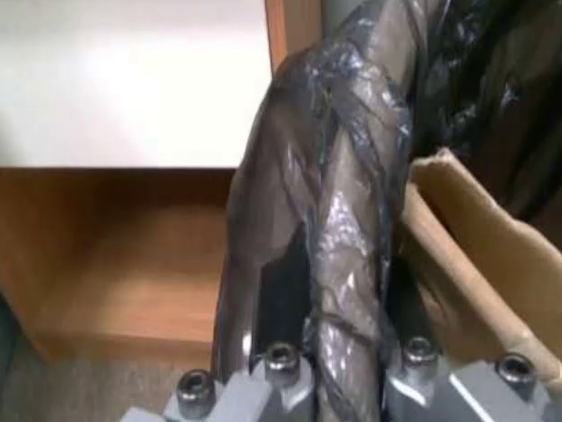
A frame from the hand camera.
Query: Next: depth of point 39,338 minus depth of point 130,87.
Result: 0.243 m
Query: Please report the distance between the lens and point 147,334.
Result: 0.629 m
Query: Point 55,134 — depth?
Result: 0.452 m
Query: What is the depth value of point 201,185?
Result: 0.811 m
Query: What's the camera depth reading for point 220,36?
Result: 0.360 m
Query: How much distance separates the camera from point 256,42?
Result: 0.356 m
